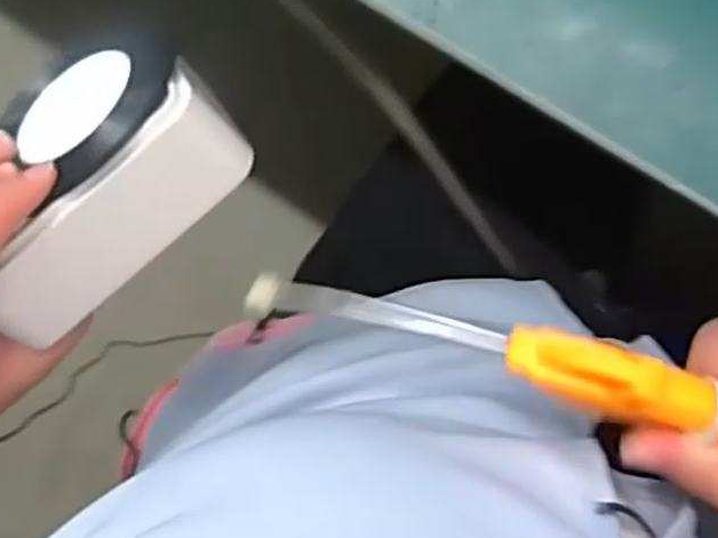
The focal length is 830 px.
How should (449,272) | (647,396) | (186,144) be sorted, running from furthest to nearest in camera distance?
(449,272)
(186,144)
(647,396)

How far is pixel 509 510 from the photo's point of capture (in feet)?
0.85

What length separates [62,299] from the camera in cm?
34.7

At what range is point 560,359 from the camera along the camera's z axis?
0.27 meters

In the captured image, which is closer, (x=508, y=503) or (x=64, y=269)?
(x=508, y=503)

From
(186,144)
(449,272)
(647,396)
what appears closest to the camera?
(647,396)

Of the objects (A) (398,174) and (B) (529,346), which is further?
(A) (398,174)

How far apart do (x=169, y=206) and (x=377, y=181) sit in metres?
0.24

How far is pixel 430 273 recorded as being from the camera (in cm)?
57.3

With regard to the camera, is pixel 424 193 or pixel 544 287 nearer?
pixel 544 287

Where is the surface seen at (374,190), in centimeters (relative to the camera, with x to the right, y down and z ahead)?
(1.1, -5.5, 57.5)

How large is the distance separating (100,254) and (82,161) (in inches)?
1.70

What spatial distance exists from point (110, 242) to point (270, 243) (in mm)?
697

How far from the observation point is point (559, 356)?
27.2 cm

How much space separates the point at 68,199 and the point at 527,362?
184 mm

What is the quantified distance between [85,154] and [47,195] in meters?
0.02

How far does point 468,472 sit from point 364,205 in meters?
0.33

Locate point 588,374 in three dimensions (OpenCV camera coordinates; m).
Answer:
(0.075, 0.034, 0.267)

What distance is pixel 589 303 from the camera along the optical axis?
44.0 cm

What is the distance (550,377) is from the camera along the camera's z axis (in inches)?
10.78

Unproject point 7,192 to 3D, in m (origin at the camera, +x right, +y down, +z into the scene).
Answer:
(-0.129, -0.028, 0.312)

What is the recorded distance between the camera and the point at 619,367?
0.855 ft

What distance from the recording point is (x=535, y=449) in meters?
0.29
